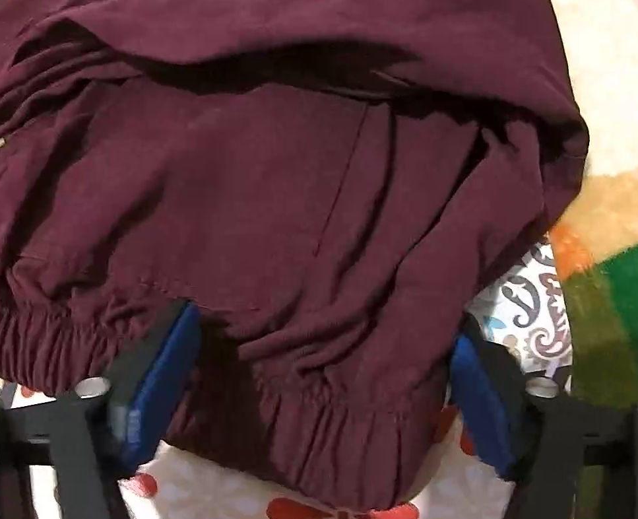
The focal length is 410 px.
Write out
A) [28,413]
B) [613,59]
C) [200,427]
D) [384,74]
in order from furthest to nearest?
[613,59], [384,74], [200,427], [28,413]

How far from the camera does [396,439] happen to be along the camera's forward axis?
9.9cm

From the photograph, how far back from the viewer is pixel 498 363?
0.085 metres

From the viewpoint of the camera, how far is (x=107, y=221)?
0.133 m

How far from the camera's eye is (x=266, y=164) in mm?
136

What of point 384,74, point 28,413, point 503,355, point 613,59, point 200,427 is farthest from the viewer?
point 613,59

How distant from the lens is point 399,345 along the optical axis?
10.7cm

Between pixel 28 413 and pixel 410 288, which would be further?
pixel 410 288

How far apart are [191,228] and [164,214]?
1.2 centimetres

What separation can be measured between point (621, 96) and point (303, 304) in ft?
0.563

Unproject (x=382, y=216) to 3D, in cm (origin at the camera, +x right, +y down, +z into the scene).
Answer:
(1.9, -1.3, 12.4)

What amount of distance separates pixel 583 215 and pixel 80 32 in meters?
0.262

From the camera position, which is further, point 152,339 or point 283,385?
point 283,385

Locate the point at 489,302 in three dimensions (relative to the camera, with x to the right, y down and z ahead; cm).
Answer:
(5.3, 1.4, 12.0)

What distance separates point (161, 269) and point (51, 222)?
0.194 feet

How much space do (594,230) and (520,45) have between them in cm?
7.2

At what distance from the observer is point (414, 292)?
0.111m

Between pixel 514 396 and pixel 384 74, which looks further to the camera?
pixel 384 74

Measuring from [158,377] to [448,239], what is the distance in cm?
8.4

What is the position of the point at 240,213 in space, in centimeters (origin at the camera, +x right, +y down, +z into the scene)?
(-2.6, -1.5, 13.2)

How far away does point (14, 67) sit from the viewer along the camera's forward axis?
0.592 ft

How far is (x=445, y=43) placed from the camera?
11.8 centimetres

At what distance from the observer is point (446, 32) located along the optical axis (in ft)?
0.391
